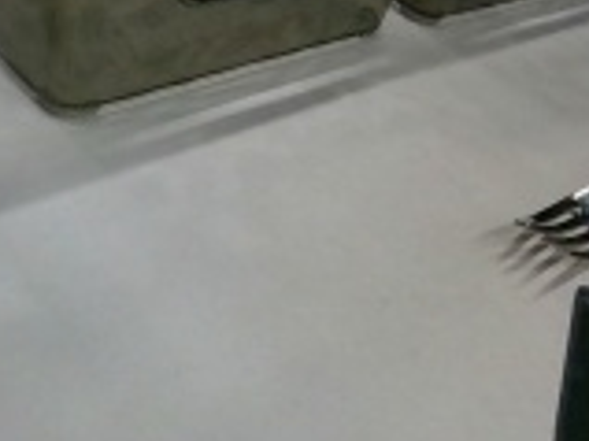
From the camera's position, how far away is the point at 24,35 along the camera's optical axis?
220 mm

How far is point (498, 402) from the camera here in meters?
0.196

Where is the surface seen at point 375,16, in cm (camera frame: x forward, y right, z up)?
(30.9, 2.9, 7.5)

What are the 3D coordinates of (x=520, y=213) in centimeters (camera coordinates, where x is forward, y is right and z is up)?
(25.9, 6.9, 0.2)

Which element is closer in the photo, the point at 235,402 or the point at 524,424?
the point at 235,402

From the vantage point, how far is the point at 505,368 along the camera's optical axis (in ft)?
0.673

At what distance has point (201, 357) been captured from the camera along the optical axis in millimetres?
178

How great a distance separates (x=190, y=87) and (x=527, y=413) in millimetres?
139

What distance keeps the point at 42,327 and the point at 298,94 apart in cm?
13.4

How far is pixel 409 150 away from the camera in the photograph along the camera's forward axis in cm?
26.7

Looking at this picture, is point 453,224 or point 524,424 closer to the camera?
point 524,424

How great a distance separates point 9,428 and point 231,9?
145 mm

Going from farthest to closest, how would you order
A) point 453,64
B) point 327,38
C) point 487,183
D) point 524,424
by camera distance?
point 453,64
point 327,38
point 487,183
point 524,424

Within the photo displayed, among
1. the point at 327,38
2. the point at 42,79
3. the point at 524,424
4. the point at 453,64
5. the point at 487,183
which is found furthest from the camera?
the point at 453,64

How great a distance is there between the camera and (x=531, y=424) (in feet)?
0.635

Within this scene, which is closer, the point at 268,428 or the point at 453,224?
the point at 268,428

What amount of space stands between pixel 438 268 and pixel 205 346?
7.7 centimetres

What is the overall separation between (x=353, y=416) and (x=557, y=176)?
5.50 inches

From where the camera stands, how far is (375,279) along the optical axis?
0.215 m

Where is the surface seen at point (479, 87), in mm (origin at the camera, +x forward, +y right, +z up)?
(314, 68, 49)

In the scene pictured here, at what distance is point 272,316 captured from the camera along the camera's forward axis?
19.4 cm

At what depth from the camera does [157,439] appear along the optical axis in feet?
0.521

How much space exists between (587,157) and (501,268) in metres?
0.085
